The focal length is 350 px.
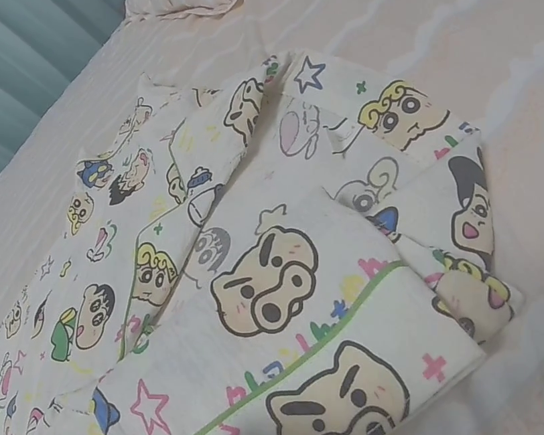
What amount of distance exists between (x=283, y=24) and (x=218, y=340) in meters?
0.331

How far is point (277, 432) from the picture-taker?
108 mm

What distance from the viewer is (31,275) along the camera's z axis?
0.382m

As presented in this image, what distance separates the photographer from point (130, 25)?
89.9 cm

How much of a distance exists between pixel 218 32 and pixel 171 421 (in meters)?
0.455

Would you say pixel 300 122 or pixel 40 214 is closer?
pixel 300 122

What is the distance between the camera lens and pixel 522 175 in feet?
0.468

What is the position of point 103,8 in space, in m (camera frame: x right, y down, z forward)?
(-0.701, -0.935, 1.332)

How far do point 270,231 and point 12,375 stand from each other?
34.1cm

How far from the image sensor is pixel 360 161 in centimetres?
17.9

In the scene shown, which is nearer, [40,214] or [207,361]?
[207,361]

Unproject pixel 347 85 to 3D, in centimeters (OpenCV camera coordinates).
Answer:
(4.4, -7.8, 20.2)

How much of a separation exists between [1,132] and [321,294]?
5.551ft

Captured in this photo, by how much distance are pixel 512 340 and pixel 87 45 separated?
1.723 m

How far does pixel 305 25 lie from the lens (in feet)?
1.056

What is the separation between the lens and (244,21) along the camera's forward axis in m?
0.410

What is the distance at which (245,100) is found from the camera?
236 millimetres

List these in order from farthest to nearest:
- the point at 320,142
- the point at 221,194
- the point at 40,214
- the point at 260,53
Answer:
the point at 40,214 > the point at 260,53 > the point at 221,194 > the point at 320,142

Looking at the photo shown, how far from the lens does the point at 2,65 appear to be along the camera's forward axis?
1.174 meters

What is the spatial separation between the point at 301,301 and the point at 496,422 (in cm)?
8.6

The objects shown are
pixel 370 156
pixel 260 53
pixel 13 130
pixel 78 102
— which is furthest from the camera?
pixel 13 130

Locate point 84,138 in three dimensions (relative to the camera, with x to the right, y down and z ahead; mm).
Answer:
(-306, -140, 536)
